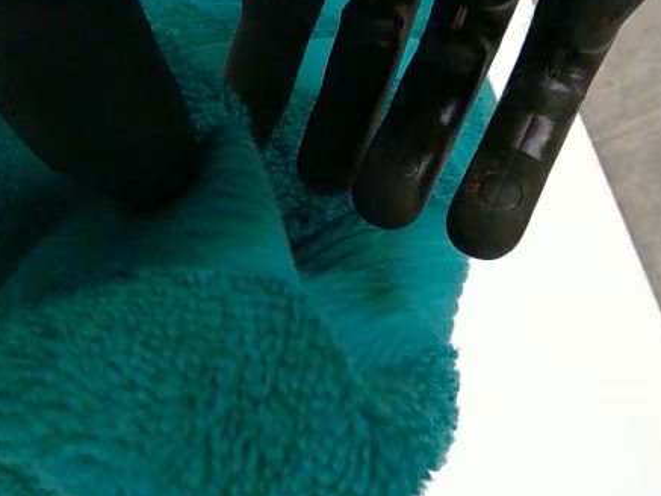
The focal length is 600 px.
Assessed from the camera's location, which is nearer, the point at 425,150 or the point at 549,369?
the point at 425,150

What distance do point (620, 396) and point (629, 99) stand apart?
0.348m

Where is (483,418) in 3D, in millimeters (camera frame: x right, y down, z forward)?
(67, 75, 265)

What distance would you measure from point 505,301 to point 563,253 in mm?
122

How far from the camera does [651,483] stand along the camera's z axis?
38.8 cm

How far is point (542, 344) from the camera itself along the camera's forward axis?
338mm

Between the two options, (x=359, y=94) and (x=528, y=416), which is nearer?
(x=359, y=94)

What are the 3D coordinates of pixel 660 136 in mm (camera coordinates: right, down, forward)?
(324, -110, 597)

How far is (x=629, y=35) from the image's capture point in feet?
2.030

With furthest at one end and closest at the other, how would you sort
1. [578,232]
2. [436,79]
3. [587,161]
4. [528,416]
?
[587,161] > [578,232] > [528,416] > [436,79]

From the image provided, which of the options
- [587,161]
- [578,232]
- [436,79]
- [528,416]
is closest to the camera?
[436,79]

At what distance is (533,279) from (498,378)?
0.316ft

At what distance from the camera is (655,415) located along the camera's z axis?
447 mm

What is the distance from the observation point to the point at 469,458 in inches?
9.69

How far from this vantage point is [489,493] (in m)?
0.248

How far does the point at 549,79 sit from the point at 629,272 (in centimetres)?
49.3

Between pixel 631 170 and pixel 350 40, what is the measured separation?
22.33 inches

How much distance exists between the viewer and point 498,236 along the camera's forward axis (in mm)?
119

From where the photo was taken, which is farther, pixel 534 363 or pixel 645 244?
pixel 645 244

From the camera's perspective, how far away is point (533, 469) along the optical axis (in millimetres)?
281

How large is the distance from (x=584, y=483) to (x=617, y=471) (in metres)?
0.052

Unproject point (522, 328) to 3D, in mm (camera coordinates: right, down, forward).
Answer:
(103, 44, 327)

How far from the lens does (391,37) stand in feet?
0.437
